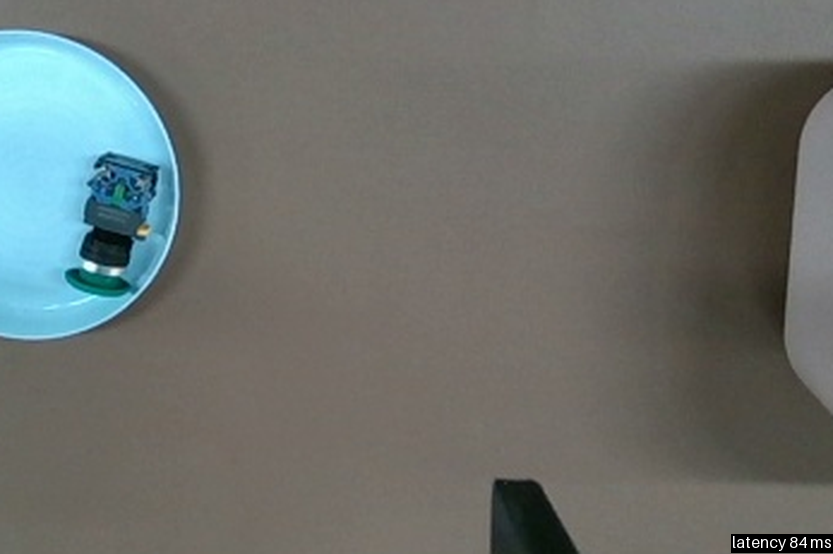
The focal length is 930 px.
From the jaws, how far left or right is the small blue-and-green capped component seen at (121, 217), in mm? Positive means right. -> -81
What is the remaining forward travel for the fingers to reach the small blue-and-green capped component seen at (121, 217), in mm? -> 362
